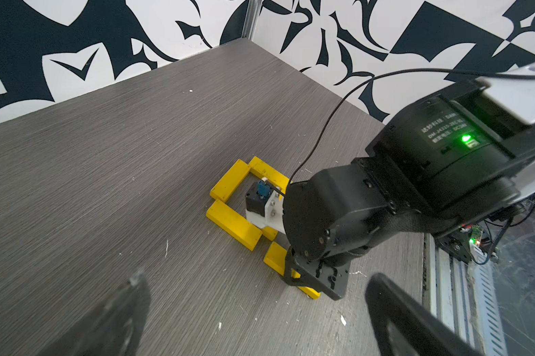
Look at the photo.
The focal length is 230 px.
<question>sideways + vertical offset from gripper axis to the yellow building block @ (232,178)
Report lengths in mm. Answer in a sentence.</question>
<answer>Go 35 mm left and 124 mm down.</answer>
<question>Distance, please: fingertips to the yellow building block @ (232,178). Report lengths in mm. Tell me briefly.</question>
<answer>roughly 315 mm</answer>
